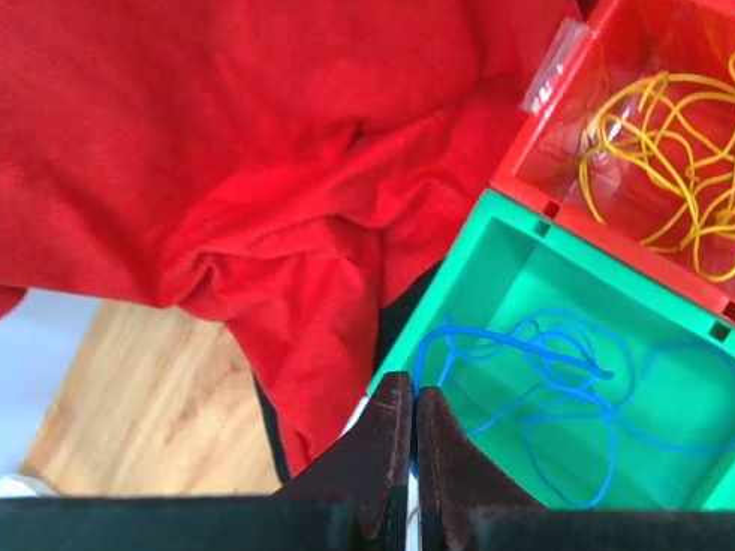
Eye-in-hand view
[INFO] estimated depth of the point at (x=192, y=310): 44.6 centimetres
[INFO] viewer distance to the point at (x=488, y=38): 32.7 centimetres
[INFO] range delta the point at (x=433, y=84) minus the point at (x=11, y=69): 4.7 centimetres
[INFO] range the point at (x=599, y=434) to the point at (x=488, y=38): 21.7 centimetres
